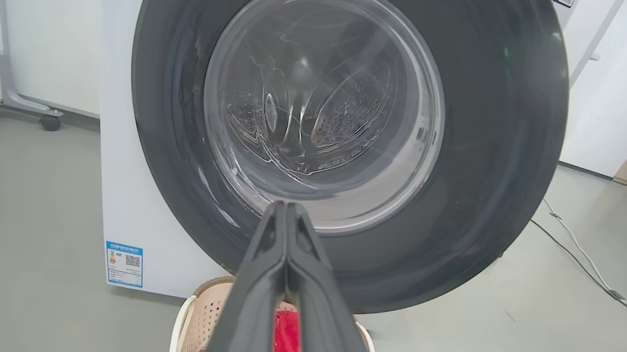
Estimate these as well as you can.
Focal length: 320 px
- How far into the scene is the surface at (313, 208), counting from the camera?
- Depth: 0.513 m.
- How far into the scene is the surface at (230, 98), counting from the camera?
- Depth: 0.441 m.
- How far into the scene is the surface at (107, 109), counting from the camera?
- Depth: 0.417 m.
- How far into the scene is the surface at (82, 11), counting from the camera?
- Depth: 0.860 m.
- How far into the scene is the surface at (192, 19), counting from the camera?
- Depth: 0.364 m.
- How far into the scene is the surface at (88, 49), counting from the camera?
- Depth: 0.908 m.
